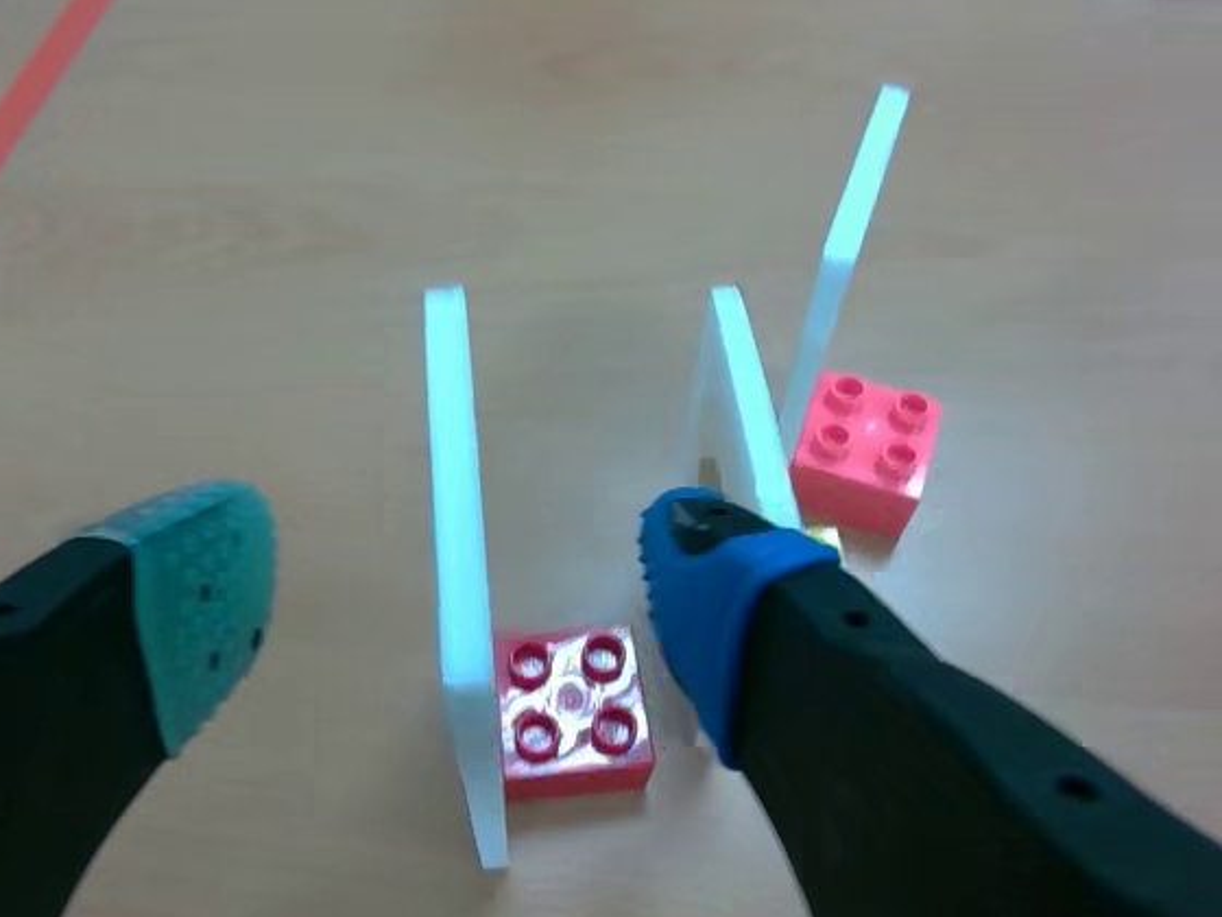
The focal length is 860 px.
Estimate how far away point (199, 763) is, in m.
0.20
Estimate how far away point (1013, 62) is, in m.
0.34
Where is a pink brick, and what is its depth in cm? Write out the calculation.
Location: (865, 446)
Edges: (845, 524), (881, 384)
Span in the image = √((881 − 845)² + (524 − 384)²) = 145 px
Physical span ≈ 3.8 cm
Distance from the camera = focal length × physical span / span in the image = 860 × 3.8 / 145 = 22.5 cm
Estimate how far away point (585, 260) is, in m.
0.29
